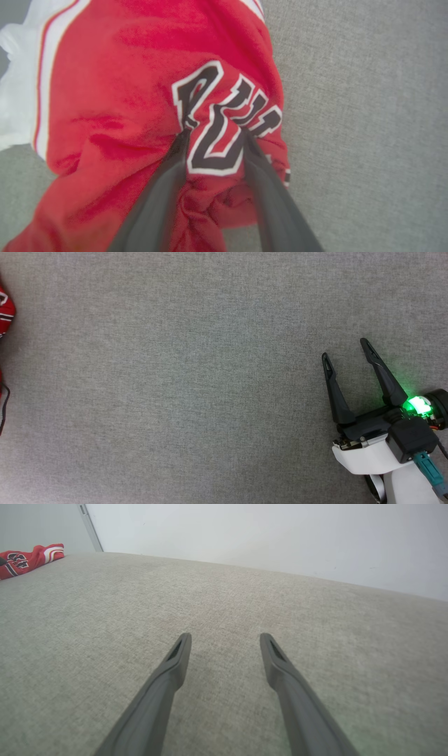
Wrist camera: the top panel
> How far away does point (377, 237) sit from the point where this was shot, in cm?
9.4cm
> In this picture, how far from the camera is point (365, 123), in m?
0.093m
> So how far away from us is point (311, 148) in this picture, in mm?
93mm
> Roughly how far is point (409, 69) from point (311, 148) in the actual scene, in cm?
7.5cm
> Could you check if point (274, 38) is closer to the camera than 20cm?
yes
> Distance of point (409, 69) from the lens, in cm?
9.3cm
